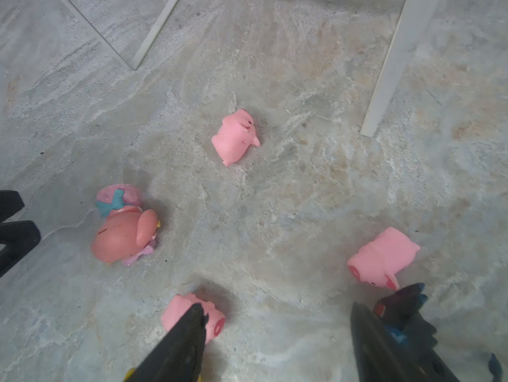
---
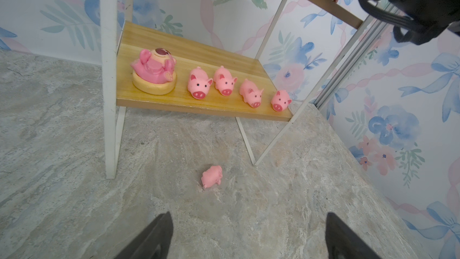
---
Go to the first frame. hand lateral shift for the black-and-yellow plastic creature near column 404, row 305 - Right by 74 mm.
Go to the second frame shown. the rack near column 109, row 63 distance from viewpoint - 175 mm.
